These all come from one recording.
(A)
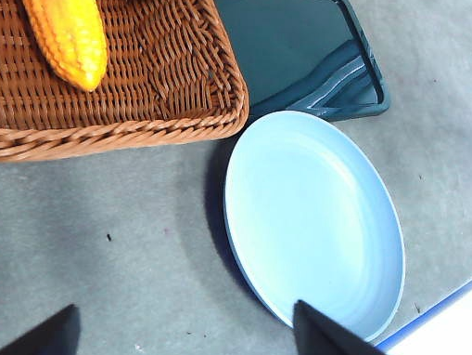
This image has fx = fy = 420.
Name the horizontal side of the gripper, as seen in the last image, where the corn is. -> left
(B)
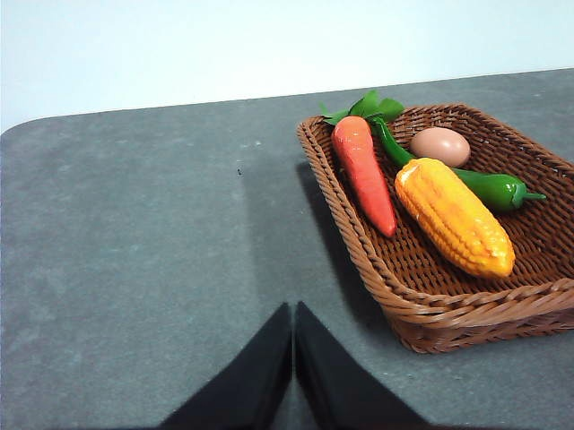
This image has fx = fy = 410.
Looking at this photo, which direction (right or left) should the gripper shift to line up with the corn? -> right
